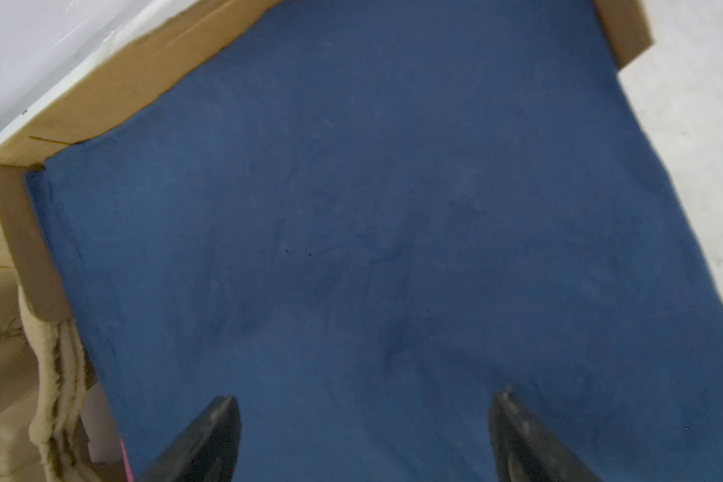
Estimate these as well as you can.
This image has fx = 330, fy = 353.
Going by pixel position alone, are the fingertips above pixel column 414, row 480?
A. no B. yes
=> B.
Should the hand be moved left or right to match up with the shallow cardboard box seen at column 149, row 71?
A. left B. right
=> A.
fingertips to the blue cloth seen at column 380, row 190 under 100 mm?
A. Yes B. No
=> A.
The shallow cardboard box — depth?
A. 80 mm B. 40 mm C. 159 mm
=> C.
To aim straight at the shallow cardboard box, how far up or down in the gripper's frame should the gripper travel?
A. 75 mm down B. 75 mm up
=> B.
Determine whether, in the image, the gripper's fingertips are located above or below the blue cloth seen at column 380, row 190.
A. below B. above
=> A.
